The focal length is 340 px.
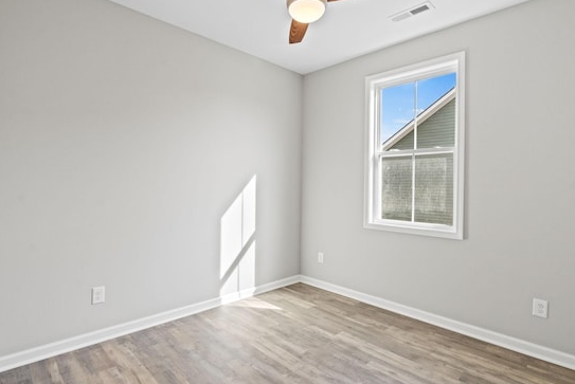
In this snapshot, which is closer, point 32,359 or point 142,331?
point 32,359

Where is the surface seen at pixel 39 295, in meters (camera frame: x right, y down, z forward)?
(-1.78, 0.74, 2.47)

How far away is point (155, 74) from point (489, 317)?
11.7ft

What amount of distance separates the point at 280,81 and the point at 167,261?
8.12 feet

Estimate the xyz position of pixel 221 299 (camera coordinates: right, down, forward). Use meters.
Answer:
(-0.69, 1.13, 3.62)

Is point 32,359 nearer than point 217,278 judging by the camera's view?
Yes

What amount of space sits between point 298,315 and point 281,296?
1.87 feet

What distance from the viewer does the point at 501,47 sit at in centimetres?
280

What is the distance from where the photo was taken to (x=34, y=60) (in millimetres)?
2378

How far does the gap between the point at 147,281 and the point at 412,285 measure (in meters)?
2.50

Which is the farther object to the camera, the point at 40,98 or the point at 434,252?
the point at 434,252

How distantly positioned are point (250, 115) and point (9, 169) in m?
2.27

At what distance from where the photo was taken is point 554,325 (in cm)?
261

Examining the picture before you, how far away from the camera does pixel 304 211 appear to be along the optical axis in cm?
449

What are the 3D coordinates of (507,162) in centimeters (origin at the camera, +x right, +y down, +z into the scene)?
(180, -25, 281)

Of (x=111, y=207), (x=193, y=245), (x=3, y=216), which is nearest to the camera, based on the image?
(x=3, y=216)

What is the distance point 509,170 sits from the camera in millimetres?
2797

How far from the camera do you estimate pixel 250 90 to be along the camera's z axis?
3.85m

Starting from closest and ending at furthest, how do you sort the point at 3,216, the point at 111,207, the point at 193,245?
the point at 3,216 < the point at 111,207 < the point at 193,245

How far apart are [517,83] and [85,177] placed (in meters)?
3.51

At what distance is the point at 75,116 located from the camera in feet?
8.46

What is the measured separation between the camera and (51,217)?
250 centimetres

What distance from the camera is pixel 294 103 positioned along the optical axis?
4.39 meters
